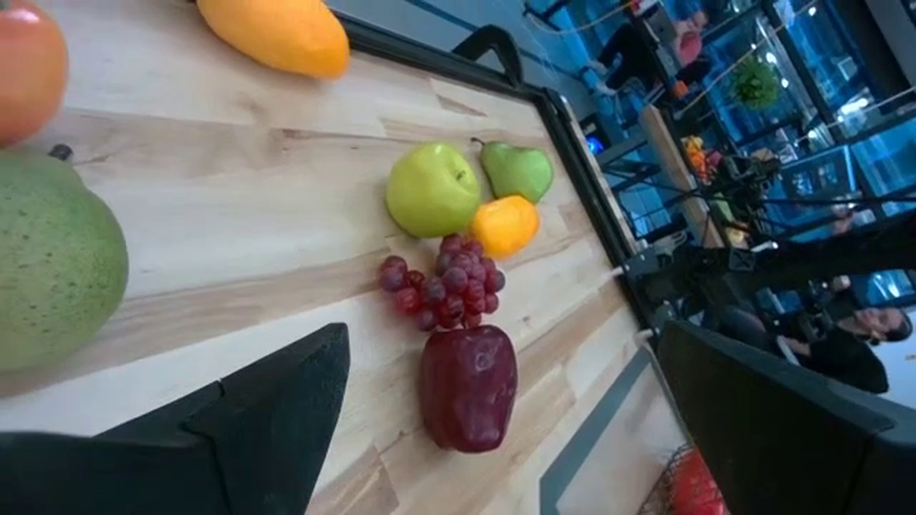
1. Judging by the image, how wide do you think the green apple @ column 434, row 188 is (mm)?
Just about 76 mm.
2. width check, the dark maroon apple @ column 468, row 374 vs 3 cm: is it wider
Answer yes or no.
yes
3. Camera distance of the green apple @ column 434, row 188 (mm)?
About 358 mm.
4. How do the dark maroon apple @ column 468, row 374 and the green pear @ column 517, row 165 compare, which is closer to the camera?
The dark maroon apple, by the look of it.
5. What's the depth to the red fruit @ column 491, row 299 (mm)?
About 372 mm from the camera.
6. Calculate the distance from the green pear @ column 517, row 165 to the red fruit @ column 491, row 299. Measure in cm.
Around 19.8 cm, point to point.
